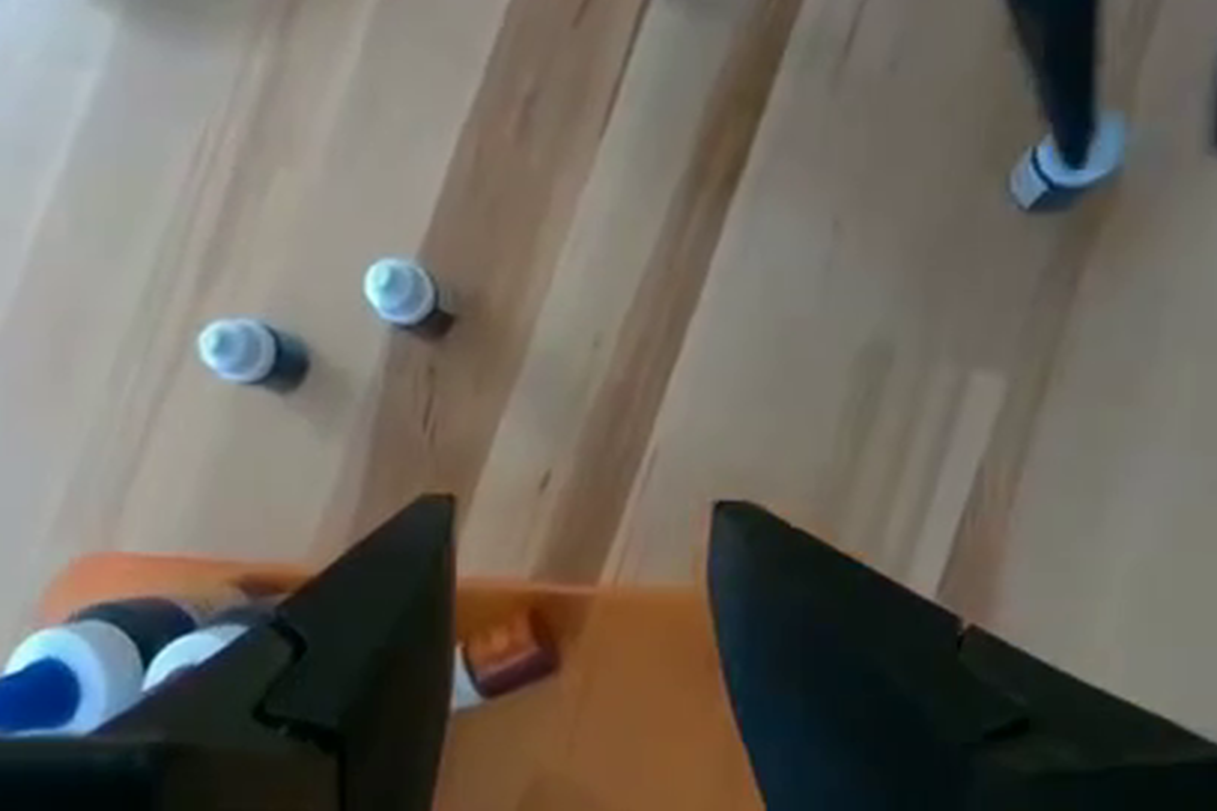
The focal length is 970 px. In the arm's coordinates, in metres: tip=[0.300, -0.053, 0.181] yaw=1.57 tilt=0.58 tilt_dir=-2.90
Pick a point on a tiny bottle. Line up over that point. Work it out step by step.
Tiny bottle: pixel (249, 353)
Spot straight below the gripper: (646, 572)
Error right in the image ≈ -0.112 m
Error up in the image ≈ 0.064 m
Image right, in the arm's axes = (cos(yaw), sin(yaw)) = (cos(1.57), sin(1.57)) = (0.001, 1.000)
Image up, in the arm's axes = (-sin(yaw), cos(yaw)) = (-1.000, 0.001)
Move = error right · image right + error up · image up = -0.112 · (0.001, 1.000) + 0.064 · (-1.000, 0.001) = (-0.064, -0.112) m
Goal = tip + move = (0.300, -0.053) + (-0.064, -0.112) = (0.236, -0.165) m
Length of the move = √((-0.064)² + (-0.112)²) = 0.129 m
Already lined up (within 0.02 m)? 0.129 ≥ 0.02, so no
